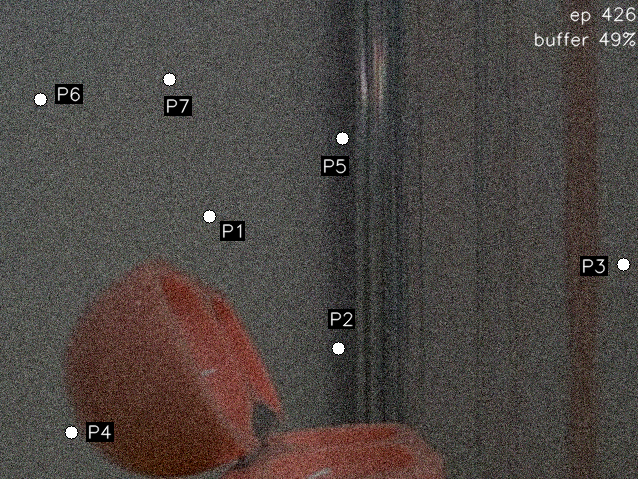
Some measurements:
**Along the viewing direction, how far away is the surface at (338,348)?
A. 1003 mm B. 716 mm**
A

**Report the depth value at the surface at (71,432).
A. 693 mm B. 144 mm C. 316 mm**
A

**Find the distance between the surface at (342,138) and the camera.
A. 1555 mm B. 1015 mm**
B

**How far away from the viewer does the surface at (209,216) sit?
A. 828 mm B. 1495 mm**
A

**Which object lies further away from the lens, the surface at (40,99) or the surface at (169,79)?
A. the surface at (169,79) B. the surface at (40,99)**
A

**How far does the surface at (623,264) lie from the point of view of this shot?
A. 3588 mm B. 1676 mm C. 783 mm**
C

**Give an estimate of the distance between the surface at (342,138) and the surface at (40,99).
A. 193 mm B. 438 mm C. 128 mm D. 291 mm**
B

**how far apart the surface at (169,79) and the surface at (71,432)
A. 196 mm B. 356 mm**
B

